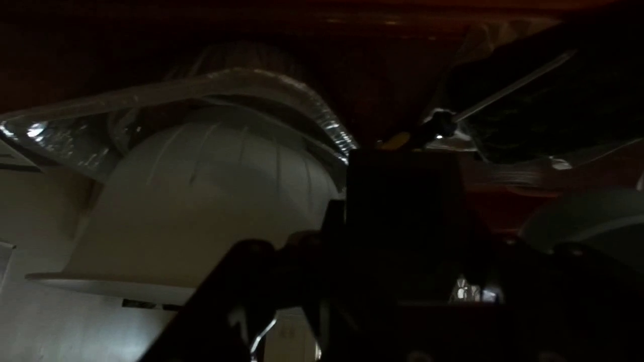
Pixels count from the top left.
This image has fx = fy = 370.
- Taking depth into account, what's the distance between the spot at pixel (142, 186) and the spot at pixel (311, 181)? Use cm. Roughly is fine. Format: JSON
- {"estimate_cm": 12}
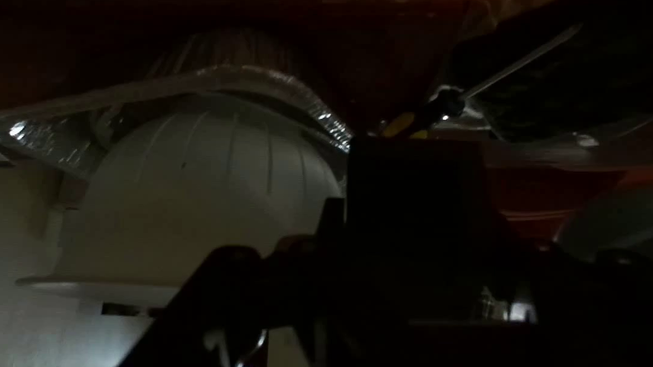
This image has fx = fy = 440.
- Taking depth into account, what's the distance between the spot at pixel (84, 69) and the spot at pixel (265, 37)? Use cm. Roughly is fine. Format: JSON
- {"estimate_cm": 14}
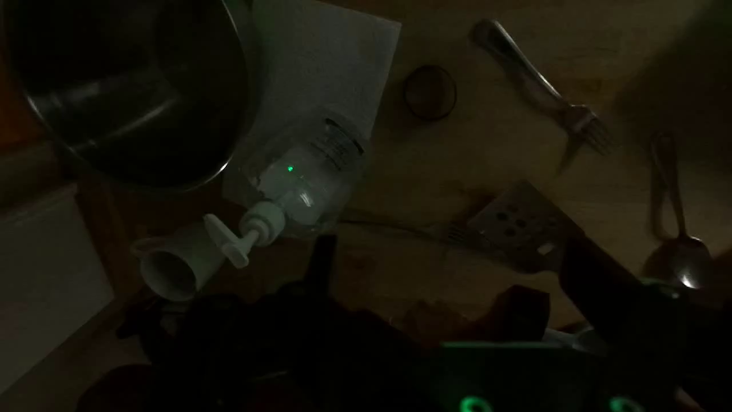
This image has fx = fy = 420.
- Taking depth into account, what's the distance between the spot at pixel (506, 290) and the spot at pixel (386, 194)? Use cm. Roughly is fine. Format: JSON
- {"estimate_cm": 21}
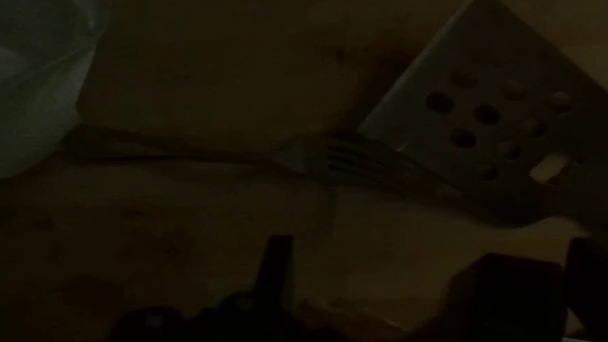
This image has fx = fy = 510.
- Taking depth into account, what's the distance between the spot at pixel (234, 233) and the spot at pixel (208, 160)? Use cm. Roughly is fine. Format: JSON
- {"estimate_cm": 6}
